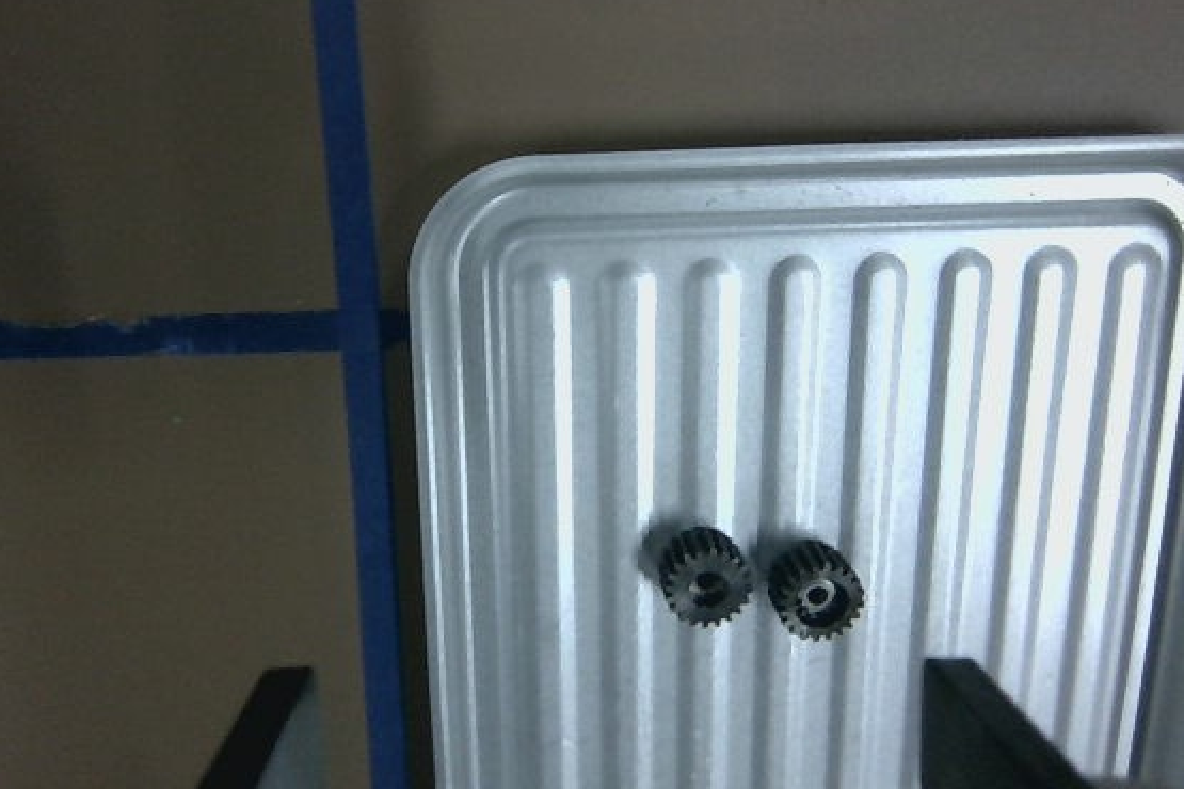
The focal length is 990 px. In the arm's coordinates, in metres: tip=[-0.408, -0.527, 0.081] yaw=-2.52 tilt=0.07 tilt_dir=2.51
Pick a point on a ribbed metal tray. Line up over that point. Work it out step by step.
Ribbed metal tray: pixel (912, 355)
Going straight down, the gripper lands at: (579, 491)
Offset right in the picture ≈ 0.083 m
Offset up in the picture ≈ 0.034 m
Picture right, in the arm's axes = (cos(yaw), sin(yaw)) = (cos(-2.52), sin(-2.52)) = (-0.813, -0.582)
Picture up, in the arm's axes = (-sin(yaw), cos(yaw)) = (0.582, -0.813)
Move = offset right · picture right + offset up · picture up = 0.083 · (-0.813, -0.582) + 0.034 · (0.582, -0.813) = (-0.048, -0.076) m
Goal = tip + move = (-0.408, -0.527) + (-0.048, -0.076) = (-0.456, -0.603) m
Distance to move = √((-0.048)² + (-0.076)²) = 0.090 m
Already lined up (within 0.02 m)? 0.090 ≥ 0.02, so no
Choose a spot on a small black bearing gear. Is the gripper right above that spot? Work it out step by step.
Small black bearing gear: pixel (702, 568)
Going straight down, the gripper lands at: (579, 491)
Offset right in the picture ≈ 0.030 m
Offset up in the picture ≈ -0.017 m
Picture right, in the arm's axes = (cos(yaw), sin(yaw)) = (cos(-2.52), sin(-2.52)) = (-0.813, -0.582)
Picture up, in the arm's axes = (-sin(yaw), cos(yaw)) = (0.582, -0.813)
Move = offset right · picture right + offset up · picture up = 0.030 · (-0.813, -0.582) + (-0.017) · (0.582, -0.813) = (-0.034, -0.004) m
Goal = tip + move = (-0.408, -0.527) + (-0.034, -0.004) = (-0.442, -0.531) m
Distance to move = √((-0.034)² + (-0.004)²) = 0.034 m
Lined up (within 0.02 m)? 0.034 ≥ 0.02, so no
